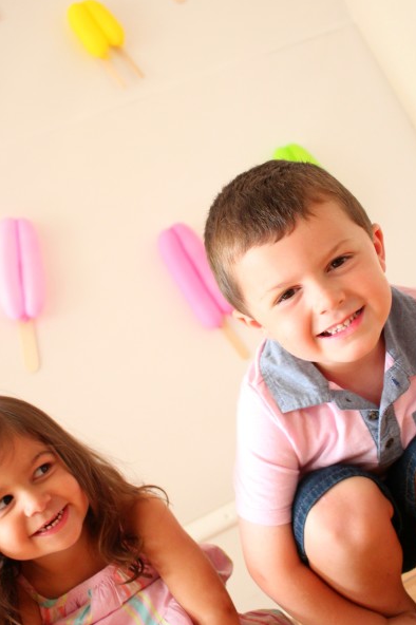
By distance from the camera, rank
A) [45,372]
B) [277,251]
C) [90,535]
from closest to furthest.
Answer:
[277,251] → [90,535] → [45,372]

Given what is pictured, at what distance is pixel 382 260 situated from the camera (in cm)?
101

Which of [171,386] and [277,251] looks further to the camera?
[171,386]

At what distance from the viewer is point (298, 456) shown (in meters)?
1.01

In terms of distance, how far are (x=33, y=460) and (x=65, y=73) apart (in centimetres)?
89

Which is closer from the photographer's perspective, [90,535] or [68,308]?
[90,535]

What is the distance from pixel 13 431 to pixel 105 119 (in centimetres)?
81

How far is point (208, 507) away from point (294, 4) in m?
1.01

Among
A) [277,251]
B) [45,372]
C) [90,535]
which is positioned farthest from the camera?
[45,372]

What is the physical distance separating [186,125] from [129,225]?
23 centimetres

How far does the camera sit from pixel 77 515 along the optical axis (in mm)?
1043

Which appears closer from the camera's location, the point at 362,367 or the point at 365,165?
the point at 362,367

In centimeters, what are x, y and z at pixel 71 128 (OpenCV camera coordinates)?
(-25, -34, 167)

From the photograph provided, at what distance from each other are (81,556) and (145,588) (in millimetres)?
86

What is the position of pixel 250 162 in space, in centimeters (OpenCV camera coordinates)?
(8, -29, 176)

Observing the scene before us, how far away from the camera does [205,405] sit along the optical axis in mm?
1653

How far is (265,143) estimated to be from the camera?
1769mm

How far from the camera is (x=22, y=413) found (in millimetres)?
1085

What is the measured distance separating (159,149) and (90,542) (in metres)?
0.85

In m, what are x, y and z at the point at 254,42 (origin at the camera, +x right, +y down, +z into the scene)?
(0.09, -0.53, 1.80)

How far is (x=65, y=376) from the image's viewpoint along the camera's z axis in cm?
159

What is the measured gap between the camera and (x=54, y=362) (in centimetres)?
158

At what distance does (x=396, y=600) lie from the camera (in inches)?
38.9
